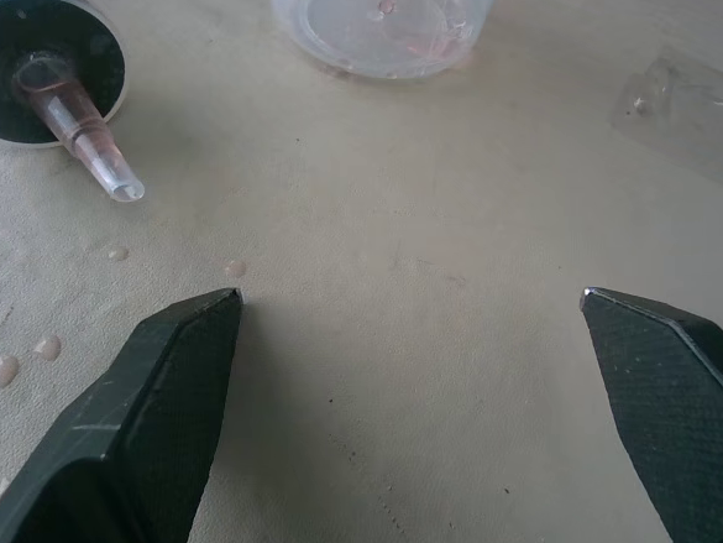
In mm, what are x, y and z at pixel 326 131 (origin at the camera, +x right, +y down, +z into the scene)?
(-9, -37, 130)

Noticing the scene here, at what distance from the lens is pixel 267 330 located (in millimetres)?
101

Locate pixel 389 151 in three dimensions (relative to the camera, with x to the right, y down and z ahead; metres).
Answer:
(0.008, -0.032, 0.130)

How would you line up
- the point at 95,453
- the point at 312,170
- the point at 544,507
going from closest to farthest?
the point at 95,453 < the point at 544,507 < the point at 312,170

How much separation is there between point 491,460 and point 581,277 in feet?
0.172

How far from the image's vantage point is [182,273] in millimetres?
105

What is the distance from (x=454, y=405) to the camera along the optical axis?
9.9cm

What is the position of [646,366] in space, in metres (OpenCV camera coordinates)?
(0.046, 0.016, 0.078)

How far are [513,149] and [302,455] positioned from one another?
0.099 meters

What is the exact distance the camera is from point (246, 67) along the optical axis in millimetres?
136

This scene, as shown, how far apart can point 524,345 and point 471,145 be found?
0.059 meters

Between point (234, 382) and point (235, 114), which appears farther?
point (235, 114)

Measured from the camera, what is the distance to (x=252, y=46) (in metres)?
0.139

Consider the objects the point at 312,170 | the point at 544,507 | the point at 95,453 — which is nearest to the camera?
the point at 95,453

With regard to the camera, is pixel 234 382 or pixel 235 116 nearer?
pixel 234 382

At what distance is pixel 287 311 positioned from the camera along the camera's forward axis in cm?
10.4

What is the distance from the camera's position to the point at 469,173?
5.16 inches

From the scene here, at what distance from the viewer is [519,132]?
14.0cm

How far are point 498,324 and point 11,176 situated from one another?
0.113 meters

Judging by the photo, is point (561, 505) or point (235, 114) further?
point (235, 114)

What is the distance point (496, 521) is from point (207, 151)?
4.10 inches

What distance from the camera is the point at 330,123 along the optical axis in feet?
0.431
